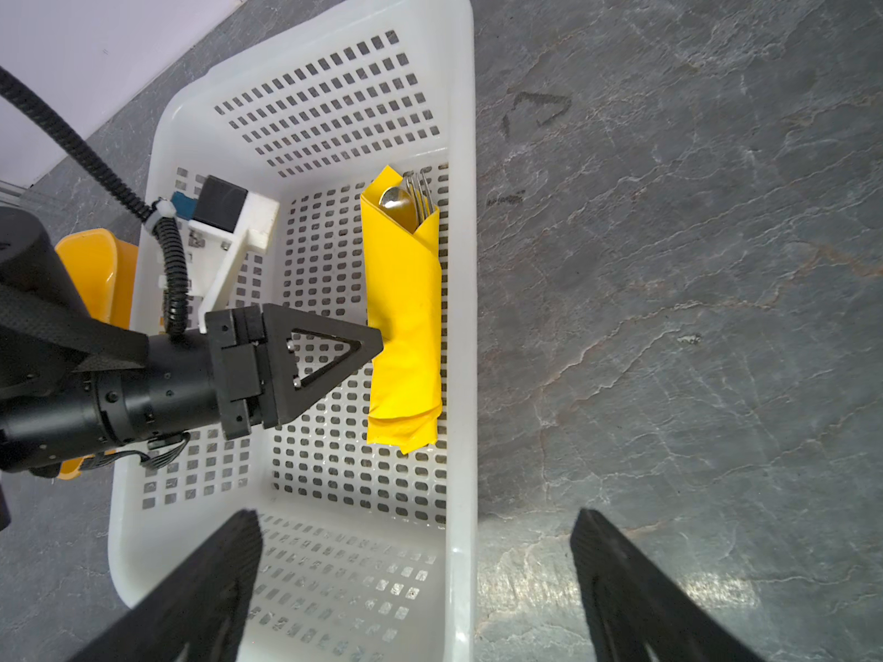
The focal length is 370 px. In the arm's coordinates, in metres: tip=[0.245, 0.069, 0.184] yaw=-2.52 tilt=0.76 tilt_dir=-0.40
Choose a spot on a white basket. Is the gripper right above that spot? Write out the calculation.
White basket: at (367, 571)
Spot straight below the gripper: (526, 440)
Error right in the picture ≈ -0.099 m
Error up in the picture ≈ -0.079 m
Picture right, in the arm's axes = (cos(yaw), sin(yaw)) = (cos(-2.52), sin(-2.52)) = (-0.813, -0.582)
Picture up, in the arm's axes = (-sin(yaw), cos(yaw)) = (0.582, -0.813)
Move = error right * picture right + error up * picture up = -0.099 * (-0.813, -0.582) + (-0.079) * (0.582, -0.813) = (0.035, 0.122) m
New position = tip + move = (0.245, 0.069) + (0.035, 0.122) = (0.280, 0.191) m
Distance to move = sqrt(0.035^2 + 0.122^2) = 0.127 m
Lined up (within 0.02 m)? 0.127 >= 0.02, so no
